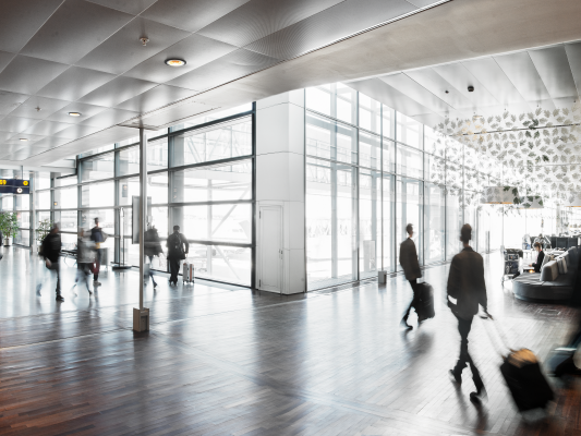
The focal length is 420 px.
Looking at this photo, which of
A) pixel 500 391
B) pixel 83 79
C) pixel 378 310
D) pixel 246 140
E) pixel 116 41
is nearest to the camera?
pixel 500 391

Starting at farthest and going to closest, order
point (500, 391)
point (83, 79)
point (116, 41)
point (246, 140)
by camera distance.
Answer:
point (246, 140) → point (83, 79) → point (116, 41) → point (500, 391)

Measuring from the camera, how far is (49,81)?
6315mm

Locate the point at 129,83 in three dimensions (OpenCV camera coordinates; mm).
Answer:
(-2247, -1905, 6217)

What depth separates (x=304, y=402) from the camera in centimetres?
402

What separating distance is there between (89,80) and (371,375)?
5.42m

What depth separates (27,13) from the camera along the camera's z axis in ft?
13.8

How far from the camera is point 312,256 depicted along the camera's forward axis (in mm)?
10705

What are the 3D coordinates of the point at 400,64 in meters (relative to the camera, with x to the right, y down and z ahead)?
(1.37, -1.90, 5.06)

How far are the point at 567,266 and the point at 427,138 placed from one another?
7.39m

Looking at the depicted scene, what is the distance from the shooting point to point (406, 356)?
17.1 feet

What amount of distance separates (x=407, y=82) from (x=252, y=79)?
4830 mm

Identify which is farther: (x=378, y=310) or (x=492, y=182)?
(x=492, y=182)

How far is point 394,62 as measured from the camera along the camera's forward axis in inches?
197

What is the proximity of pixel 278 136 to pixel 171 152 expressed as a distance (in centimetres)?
507

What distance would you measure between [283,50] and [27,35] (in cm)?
267

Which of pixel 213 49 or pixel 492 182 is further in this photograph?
pixel 492 182

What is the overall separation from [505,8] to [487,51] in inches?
40.5

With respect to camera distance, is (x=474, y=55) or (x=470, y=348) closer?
(x=474, y=55)

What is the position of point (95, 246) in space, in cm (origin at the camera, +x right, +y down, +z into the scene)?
(-463, 69, 1066)

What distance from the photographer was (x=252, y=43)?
4.66 meters

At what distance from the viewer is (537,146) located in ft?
35.0

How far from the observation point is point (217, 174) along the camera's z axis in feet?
39.1
